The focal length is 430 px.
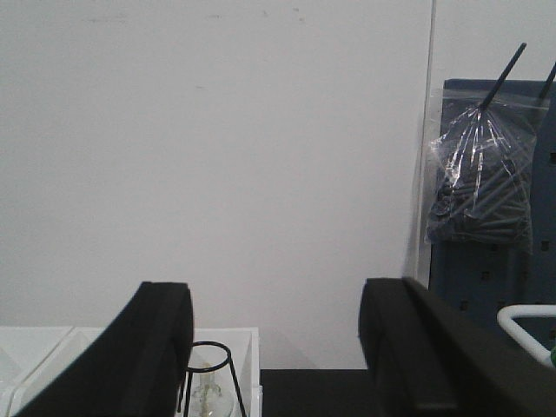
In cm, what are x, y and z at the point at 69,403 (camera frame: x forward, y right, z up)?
(6.8, -3.3, -3.2)

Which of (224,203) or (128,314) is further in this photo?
(224,203)

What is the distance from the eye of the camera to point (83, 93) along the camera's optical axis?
74.3 centimetres

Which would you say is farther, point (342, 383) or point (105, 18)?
point (342, 383)

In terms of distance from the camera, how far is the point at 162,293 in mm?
105

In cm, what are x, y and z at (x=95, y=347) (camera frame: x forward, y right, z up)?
(8.5, -3.6, -2.9)

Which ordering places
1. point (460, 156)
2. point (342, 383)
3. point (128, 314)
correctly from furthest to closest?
point (342, 383) → point (460, 156) → point (128, 314)

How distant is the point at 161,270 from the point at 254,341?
221 mm

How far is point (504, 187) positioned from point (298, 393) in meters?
0.49

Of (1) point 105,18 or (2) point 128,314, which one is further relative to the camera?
(1) point 105,18

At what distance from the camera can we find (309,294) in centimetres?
80.7

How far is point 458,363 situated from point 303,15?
740 mm

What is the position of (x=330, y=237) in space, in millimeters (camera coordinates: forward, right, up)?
(793, 95, -74)

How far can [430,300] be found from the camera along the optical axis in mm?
101

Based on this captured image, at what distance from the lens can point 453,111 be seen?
737 millimetres

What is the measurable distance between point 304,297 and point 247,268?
0.398 ft

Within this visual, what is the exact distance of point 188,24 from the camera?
732mm

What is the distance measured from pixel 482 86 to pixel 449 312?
740 millimetres

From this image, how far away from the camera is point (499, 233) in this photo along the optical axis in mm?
710

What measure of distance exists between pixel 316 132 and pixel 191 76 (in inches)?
9.37

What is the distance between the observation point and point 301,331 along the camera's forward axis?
0.82 metres

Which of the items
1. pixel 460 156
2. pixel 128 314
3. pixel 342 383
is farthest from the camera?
pixel 342 383

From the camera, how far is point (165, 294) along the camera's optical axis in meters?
0.10
